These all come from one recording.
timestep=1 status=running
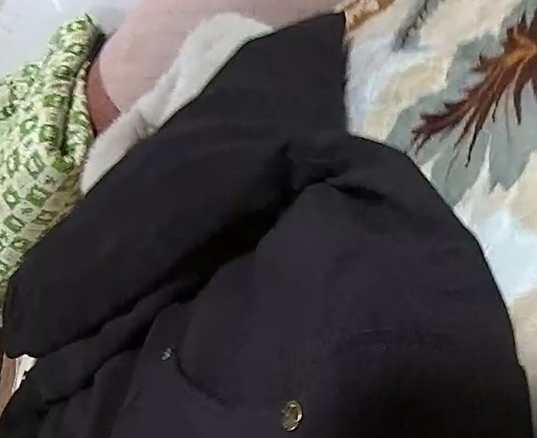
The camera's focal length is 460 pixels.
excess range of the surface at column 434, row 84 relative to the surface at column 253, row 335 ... 4.8 cm
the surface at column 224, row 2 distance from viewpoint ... 60.9 cm
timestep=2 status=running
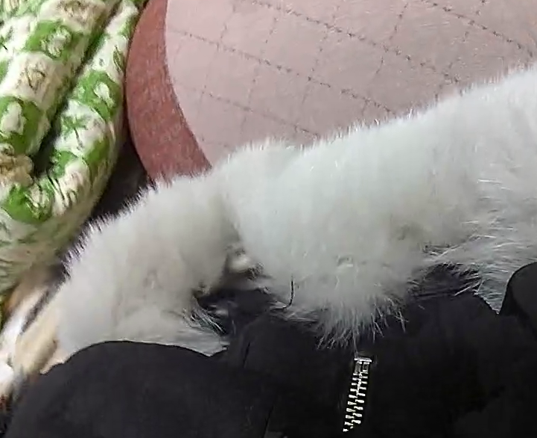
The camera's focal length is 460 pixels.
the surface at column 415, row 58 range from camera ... 21.0 cm
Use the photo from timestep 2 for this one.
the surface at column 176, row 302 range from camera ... 17.5 cm
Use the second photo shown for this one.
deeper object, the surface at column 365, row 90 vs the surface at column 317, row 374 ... the surface at column 365, row 90
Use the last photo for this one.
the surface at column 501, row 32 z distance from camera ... 18.5 cm
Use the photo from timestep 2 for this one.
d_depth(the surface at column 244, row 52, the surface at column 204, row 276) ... 8.8 cm
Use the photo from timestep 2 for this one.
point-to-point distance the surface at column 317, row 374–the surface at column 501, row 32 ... 17.4 cm
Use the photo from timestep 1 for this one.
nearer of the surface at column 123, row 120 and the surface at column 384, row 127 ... the surface at column 384, row 127
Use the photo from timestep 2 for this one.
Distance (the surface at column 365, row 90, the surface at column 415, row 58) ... 3.1 cm
